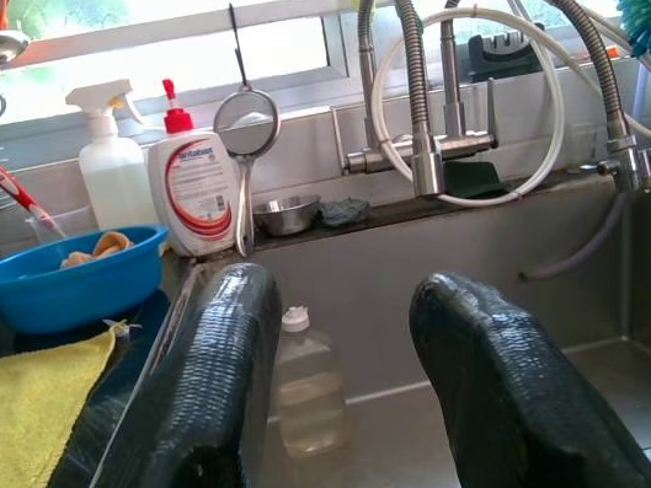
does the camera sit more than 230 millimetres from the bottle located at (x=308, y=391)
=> yes
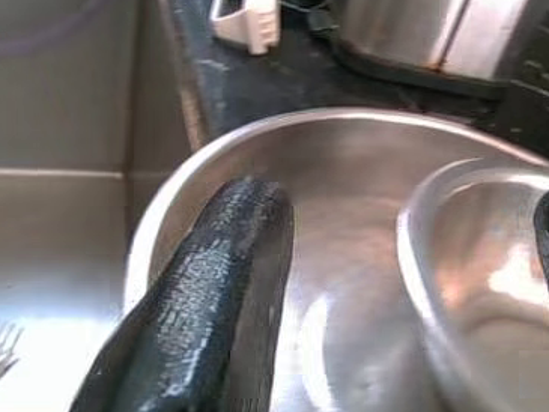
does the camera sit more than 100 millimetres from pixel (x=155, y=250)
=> yes
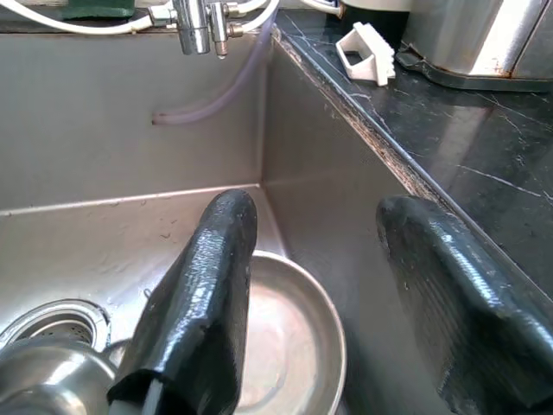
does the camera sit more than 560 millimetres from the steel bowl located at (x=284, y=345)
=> no
